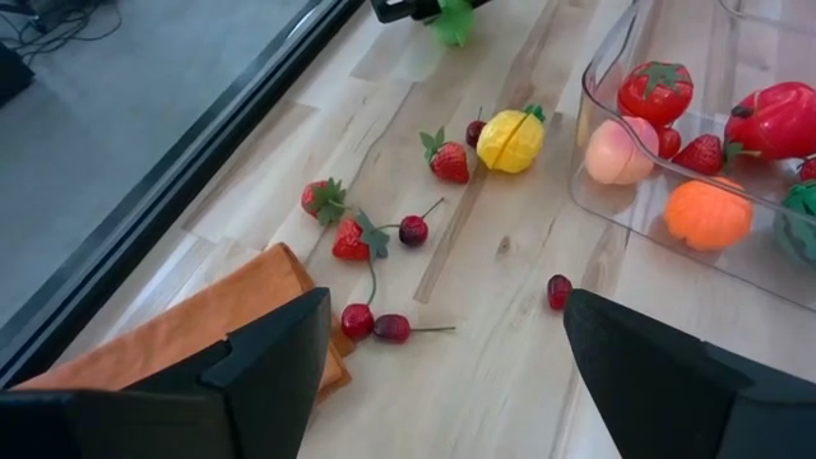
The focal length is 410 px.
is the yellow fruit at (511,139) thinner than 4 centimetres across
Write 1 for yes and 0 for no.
0
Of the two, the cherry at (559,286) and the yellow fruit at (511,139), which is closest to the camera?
The cherry.
